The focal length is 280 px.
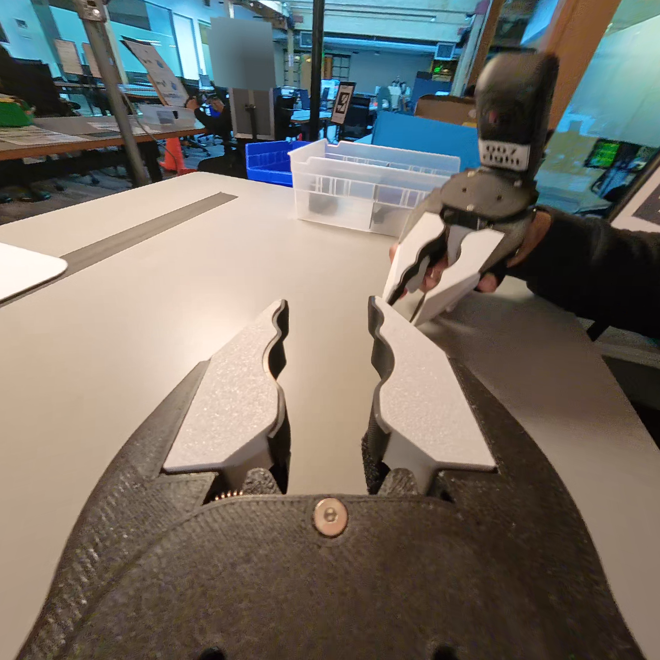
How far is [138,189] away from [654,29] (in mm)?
4735

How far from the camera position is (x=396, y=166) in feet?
1.888

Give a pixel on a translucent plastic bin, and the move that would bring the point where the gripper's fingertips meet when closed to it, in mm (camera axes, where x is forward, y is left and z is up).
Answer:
(360, 193), offset (286, -49, 201)

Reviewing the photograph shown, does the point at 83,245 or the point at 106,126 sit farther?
the point at 106,126

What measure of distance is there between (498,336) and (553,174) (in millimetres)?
5131

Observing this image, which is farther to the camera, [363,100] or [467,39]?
[467,39]

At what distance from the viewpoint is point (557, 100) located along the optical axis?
3.981ft

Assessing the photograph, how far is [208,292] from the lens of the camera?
1.009ft

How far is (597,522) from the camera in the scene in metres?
0.166

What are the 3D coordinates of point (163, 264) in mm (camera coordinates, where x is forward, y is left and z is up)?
(344, 207, 81)

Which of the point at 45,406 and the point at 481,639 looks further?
the point at 45,406

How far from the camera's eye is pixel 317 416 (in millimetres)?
203

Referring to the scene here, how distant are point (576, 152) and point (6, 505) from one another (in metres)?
5.304

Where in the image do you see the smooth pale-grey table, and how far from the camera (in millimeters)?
(178,321), 268 millimeters

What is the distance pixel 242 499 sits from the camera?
5.3cm

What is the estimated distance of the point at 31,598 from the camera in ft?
0.402

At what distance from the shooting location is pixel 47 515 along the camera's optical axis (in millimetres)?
145

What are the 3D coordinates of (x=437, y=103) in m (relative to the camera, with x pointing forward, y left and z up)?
(0.829, -0.322, 0.677)

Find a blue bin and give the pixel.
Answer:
(267,161)

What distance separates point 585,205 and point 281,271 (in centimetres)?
502.0
